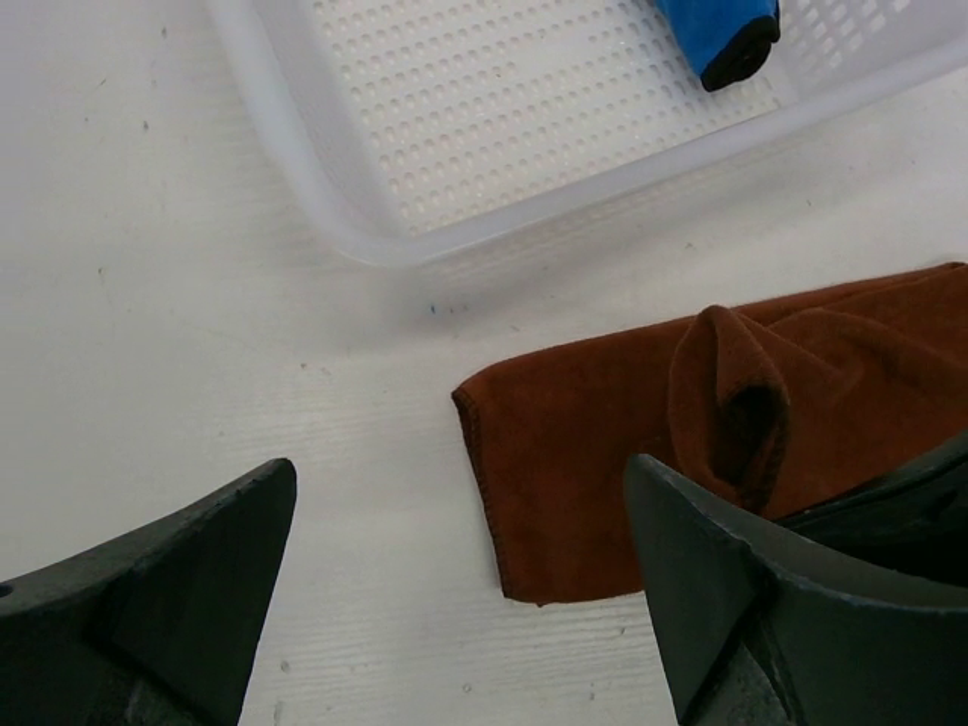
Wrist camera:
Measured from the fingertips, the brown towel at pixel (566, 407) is 18.5 cm away.
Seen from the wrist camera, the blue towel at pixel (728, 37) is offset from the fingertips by 14.1 cm to the right.
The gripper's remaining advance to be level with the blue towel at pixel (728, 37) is 27.4 cm.
